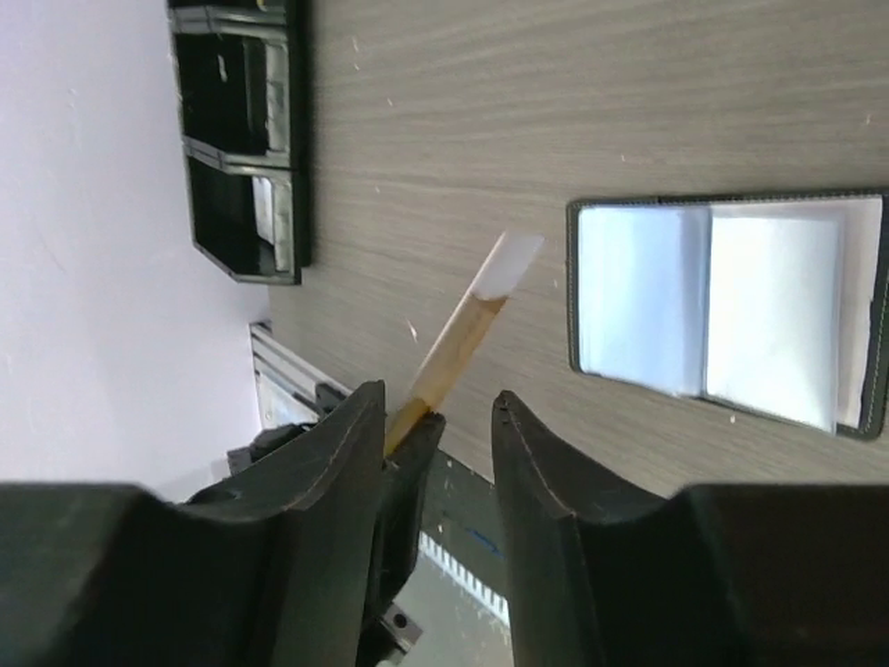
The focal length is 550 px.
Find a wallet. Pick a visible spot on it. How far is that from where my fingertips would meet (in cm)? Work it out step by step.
Where the fingertips would meet: at (436, 398), depth ≈ 14.9 cm
Wallet: at (742, 302), depth ≈ 24.9 cm
Ahead = object depth − fingertip depth = 24.9 − 14.9 = 10.0 cm
Right of the fingertips ≈ 13.9 cm
Down from the fingertips ≈ -3.2 cm
Total distance = √(ahead² + right² + down²) = √(10.0² + 13.9² + (-3.2)²) = 17.4 cm
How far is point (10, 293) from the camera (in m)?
0.606
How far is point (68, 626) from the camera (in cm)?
3.2
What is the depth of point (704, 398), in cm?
27.7
